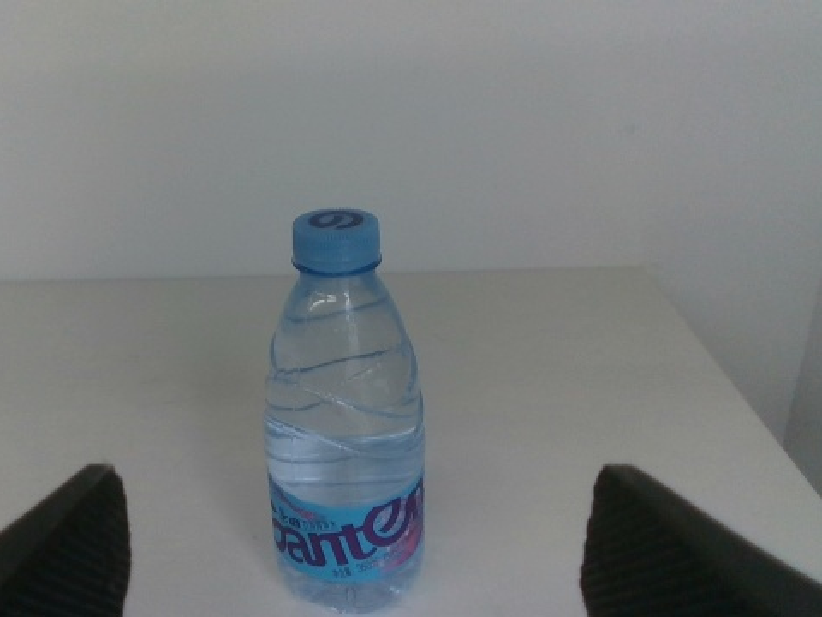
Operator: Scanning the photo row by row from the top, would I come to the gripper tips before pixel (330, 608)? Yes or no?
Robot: Yes.
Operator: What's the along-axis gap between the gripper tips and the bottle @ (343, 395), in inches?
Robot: 5.6
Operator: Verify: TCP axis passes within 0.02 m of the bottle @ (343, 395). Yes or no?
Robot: No.
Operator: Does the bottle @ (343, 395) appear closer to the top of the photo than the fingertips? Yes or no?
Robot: Yes.
